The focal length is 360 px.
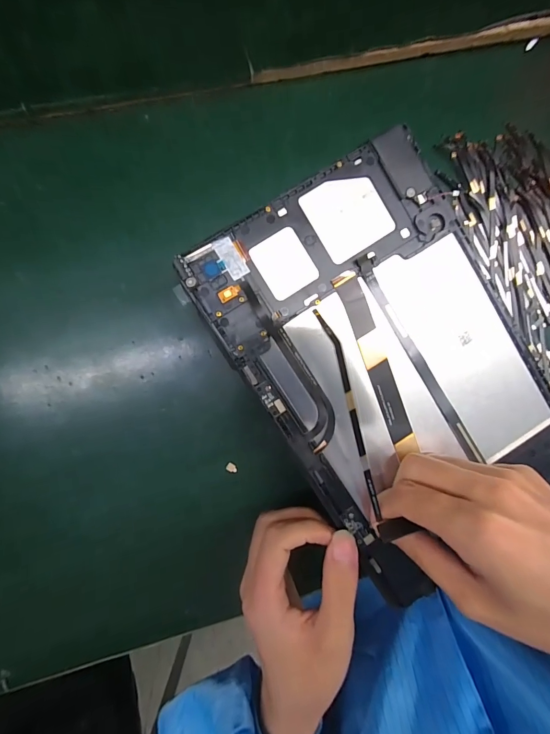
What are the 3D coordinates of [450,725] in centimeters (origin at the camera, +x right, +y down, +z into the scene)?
(10.4, 21.1, 20.0)

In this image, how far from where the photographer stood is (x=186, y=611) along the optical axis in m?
0.263

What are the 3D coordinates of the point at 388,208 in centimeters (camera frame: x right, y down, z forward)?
(6.4, -8.9, 19.7)

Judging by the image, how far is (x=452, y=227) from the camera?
19.5cm

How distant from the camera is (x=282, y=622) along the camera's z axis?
0.194 m

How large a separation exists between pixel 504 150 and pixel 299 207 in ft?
0.585

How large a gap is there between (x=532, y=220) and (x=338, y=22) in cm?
19.0

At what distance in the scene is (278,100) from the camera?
244mm

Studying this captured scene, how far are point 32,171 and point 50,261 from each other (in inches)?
2.15

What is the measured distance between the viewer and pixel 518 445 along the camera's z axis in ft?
0.665

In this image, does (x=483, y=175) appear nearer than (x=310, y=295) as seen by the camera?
No

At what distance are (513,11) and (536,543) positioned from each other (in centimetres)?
33.4

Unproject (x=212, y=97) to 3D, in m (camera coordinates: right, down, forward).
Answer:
(-0.040, -0.179, 0.244)

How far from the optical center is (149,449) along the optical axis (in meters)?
0.256

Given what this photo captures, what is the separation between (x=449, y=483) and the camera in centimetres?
16.6

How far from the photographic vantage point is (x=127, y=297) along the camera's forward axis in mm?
249

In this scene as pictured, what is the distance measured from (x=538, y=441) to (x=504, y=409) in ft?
0.091

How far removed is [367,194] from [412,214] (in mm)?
27

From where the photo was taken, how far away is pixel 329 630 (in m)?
0.189

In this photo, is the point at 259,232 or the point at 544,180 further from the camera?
the point at 544,180
